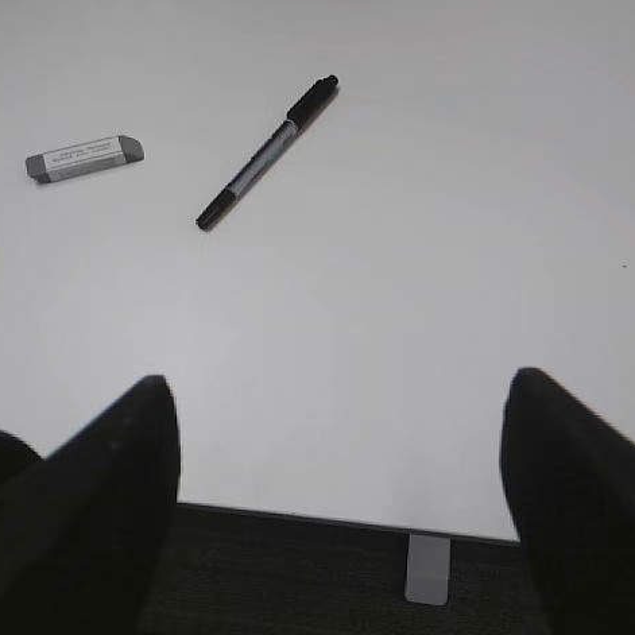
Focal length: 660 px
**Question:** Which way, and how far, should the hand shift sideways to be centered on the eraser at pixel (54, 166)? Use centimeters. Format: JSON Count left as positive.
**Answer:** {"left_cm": 16}

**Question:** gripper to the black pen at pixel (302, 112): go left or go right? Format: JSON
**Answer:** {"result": "left"}

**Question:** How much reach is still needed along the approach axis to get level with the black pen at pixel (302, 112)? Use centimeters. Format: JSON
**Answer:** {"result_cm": 32}

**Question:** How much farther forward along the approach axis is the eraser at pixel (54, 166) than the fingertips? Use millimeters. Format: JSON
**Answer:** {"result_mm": 283}

